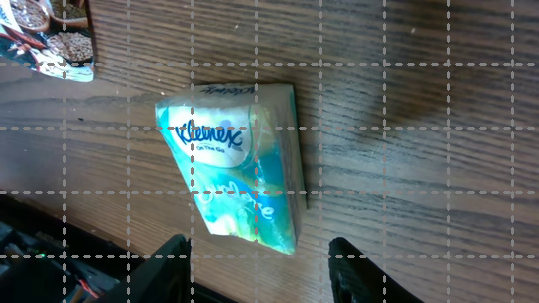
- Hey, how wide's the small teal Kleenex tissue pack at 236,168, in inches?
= 2.1
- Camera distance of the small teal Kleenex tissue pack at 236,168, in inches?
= 4.1
